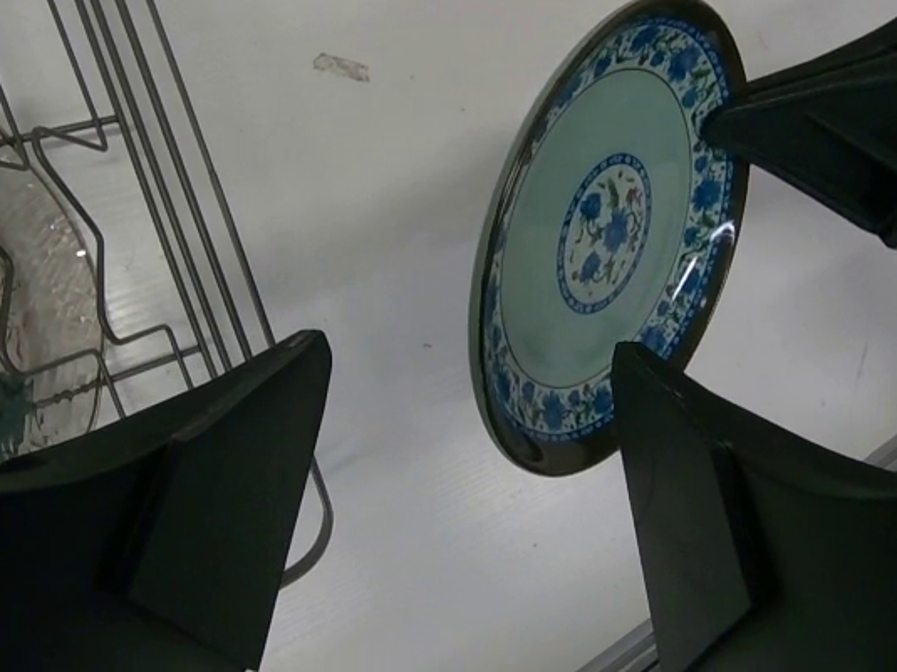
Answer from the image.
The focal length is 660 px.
Q: How far do I shift left or right to line up with the dish rack seen at (212, 327) (cm)?
A: left by 13.4
Q: Should the jaws be shifted right to match up with the ribbed translucent grey plate seen at (20, 253)? Write 1 for yes and 0 for no.
A: 0
Q: How far does the arm still need to advance before the fingertips are even with the dish rack seen at (212, 327) (cm)?
A: 10.3
Q: Suppose you drive the end effector forward by 16 cm. Would you still come up short of the ribbed translucent grey plate seen at (20, 253)? Write 1 for yes and 0 for no.
A: 0
